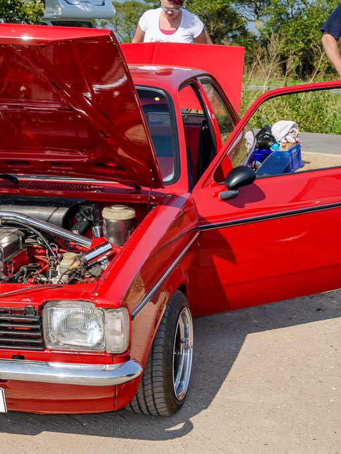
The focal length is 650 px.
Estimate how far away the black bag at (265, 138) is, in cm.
543.8
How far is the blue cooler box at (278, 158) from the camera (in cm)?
427.0
